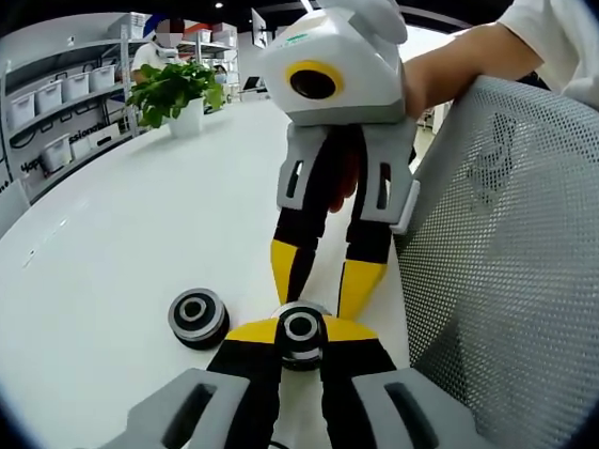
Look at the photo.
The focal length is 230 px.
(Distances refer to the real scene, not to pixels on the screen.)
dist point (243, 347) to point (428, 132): 488.0 centimeters
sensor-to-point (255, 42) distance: 144.1 centimeters
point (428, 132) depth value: 373.8 centimeters
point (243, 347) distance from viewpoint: 7.9 centimeters
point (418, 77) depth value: 14.5 centimeters
